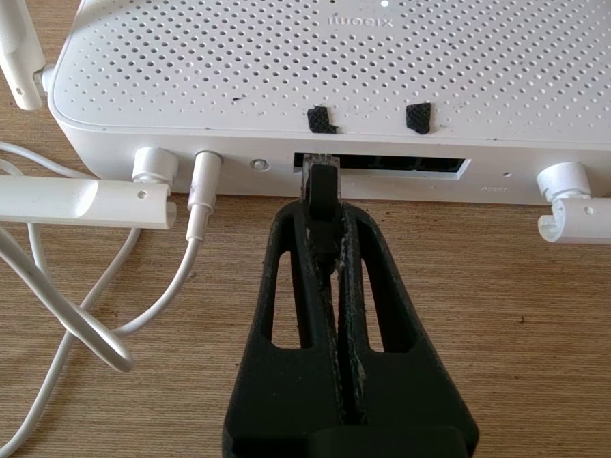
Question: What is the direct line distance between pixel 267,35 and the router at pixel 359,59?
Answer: 1.4 in

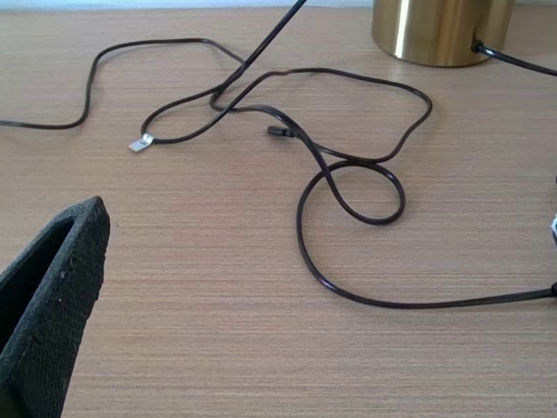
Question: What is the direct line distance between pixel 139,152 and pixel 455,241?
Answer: 9.5 in

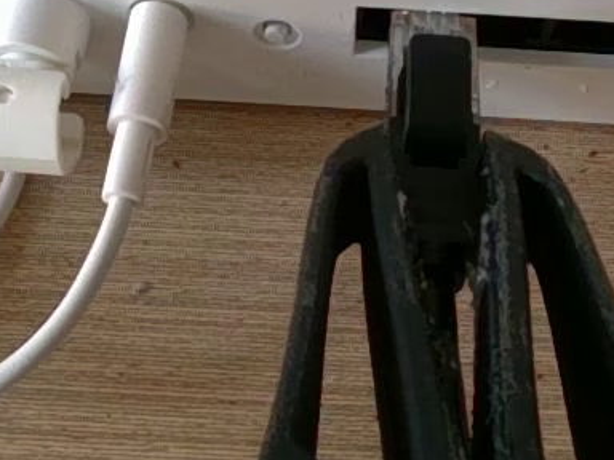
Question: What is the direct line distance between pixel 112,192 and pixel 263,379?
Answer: 1.6 in

